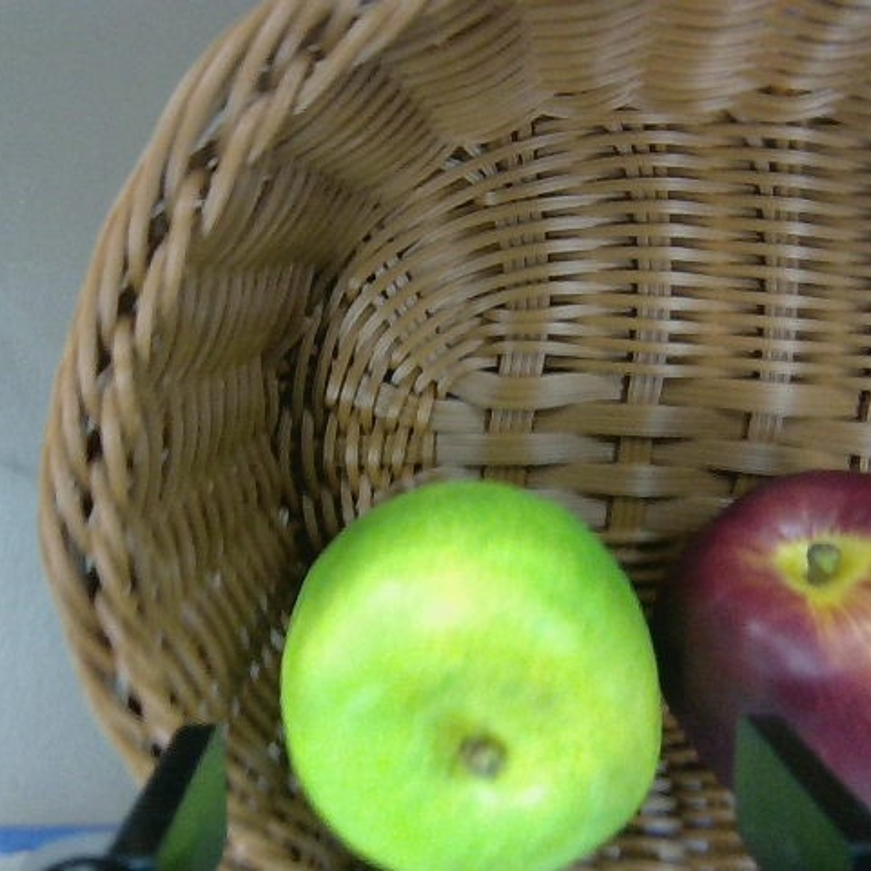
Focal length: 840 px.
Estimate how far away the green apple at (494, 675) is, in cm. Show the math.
Real size ≈ 7.5 cm
Edges: (282, 675), (655, 675)
Apparent size = 655 − 282 = 373 px
Depth = focal length × real size / apparent size = 840 × 7.5 / 373 = 16.9 cm
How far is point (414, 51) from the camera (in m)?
0.15
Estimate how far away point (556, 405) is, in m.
0.22
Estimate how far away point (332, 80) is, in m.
0.14
